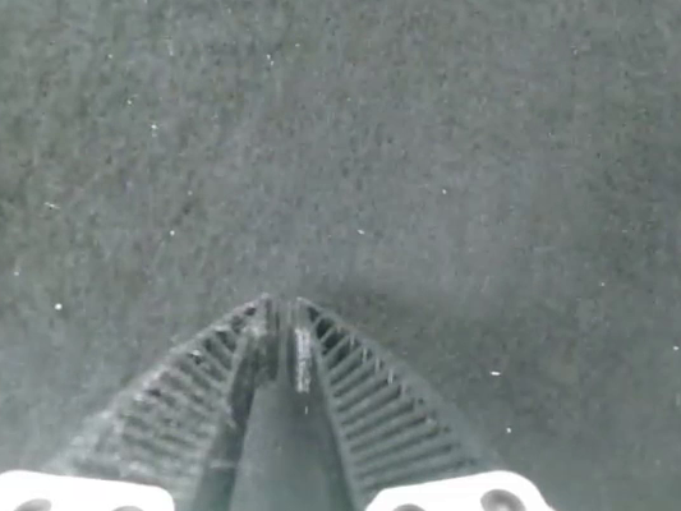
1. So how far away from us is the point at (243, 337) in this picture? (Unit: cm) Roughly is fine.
11
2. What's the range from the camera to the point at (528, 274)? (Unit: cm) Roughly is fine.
15
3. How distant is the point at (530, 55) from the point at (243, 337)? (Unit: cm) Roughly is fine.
10
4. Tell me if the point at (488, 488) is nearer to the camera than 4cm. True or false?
false
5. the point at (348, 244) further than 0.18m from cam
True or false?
false
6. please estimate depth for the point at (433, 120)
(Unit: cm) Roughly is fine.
15
